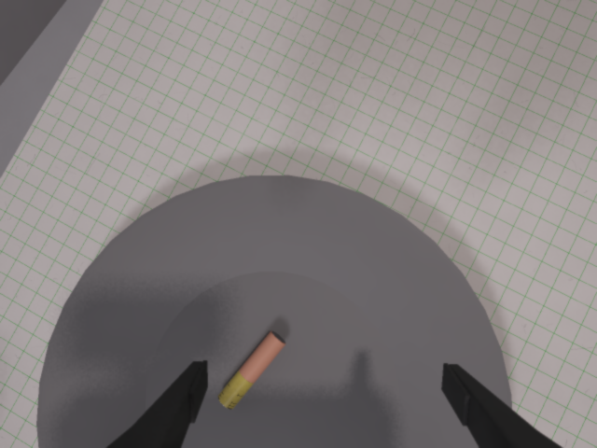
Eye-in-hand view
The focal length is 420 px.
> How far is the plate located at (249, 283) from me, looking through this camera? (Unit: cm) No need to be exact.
23 cm
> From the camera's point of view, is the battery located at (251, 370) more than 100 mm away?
yes
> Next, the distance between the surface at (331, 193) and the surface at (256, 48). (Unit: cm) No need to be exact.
10 cm
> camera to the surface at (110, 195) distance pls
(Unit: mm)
246 mm
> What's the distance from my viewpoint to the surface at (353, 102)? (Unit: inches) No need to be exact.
10 in
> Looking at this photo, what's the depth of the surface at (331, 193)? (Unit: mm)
219 mm
